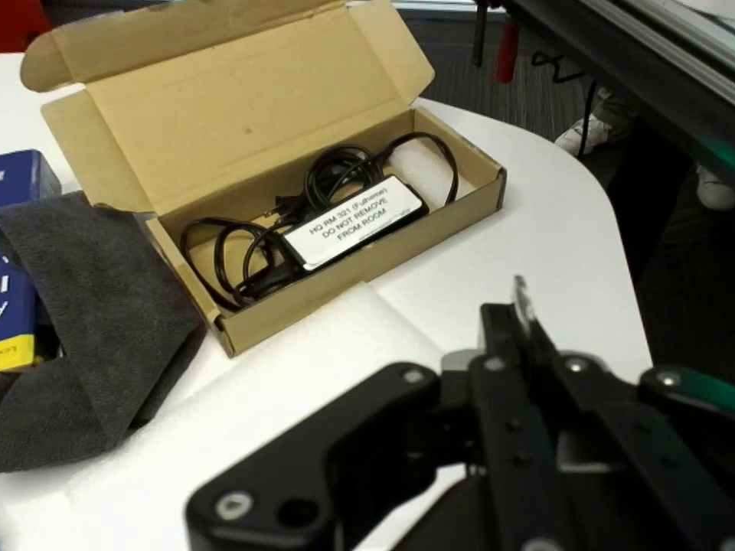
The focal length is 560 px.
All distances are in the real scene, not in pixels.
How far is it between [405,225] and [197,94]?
0.21 metres

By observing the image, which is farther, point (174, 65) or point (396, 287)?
point (174, 65)

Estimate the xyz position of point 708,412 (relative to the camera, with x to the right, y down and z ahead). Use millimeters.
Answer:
(66, 27, 105)

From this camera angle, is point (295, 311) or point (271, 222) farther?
point (271, 222)

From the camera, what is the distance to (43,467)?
33.8 cm

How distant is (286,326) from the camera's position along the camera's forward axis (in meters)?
0.41

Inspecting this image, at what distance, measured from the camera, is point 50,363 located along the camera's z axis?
36.0 cm

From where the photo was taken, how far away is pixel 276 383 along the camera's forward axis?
37.8 centimetres

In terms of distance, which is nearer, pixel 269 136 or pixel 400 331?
pixel 400 331

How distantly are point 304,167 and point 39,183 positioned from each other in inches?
8.66

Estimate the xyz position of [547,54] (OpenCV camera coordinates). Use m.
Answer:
(0.213, -0.261, 0.654)

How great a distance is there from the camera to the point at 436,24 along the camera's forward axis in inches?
95.09

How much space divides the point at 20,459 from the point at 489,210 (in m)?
0.38

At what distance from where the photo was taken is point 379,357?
0.39m

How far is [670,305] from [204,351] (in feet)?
4.20

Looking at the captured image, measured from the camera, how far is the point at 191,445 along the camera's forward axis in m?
0.35

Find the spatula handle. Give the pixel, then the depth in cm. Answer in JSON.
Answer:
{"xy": [522, 301], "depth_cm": 16.3}

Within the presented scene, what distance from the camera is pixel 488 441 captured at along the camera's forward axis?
9.2 cm
